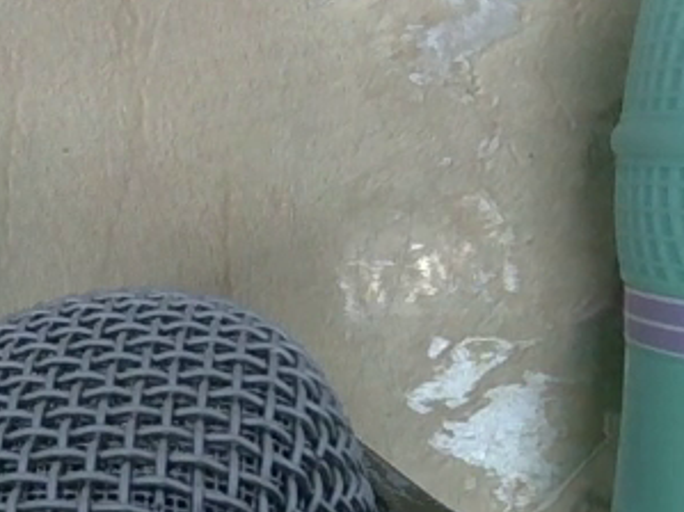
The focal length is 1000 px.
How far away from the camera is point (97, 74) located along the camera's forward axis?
0.17 meters

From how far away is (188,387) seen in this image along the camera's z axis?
3.18 inches

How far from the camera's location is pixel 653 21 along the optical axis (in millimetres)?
161

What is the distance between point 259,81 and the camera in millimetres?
176

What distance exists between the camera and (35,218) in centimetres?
17.1

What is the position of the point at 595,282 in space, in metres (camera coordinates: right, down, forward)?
(0.044, 0.005, 0.187)

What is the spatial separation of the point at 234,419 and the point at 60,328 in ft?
0.06

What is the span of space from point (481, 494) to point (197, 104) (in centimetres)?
8.7

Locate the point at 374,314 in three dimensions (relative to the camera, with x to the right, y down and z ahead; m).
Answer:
(0.005, 0.011, 0.181)

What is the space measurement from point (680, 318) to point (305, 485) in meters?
0.09

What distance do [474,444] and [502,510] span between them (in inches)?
0.53

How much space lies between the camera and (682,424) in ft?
0.52

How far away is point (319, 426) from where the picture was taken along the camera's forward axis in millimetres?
87

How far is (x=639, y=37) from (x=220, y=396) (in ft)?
0.36

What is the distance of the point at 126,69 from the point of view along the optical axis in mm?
173

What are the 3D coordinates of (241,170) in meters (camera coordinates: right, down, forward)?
(-0.018, -0.015, 0.177)

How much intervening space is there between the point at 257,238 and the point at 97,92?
38mm

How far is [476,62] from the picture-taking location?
182 millimetres
